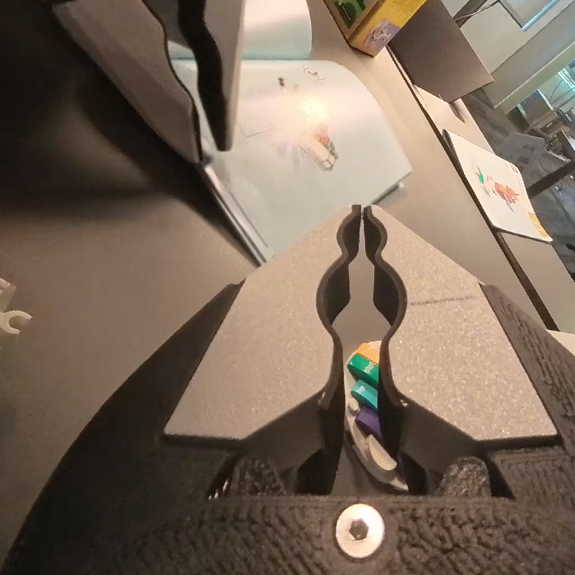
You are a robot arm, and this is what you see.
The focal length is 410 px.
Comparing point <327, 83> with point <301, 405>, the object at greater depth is point <327, 83>.
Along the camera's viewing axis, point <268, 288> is 9.9 cm out.
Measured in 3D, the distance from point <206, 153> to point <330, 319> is 11.5 cm.
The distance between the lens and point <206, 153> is 18.6 cm.
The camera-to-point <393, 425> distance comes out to 7.6 cm.
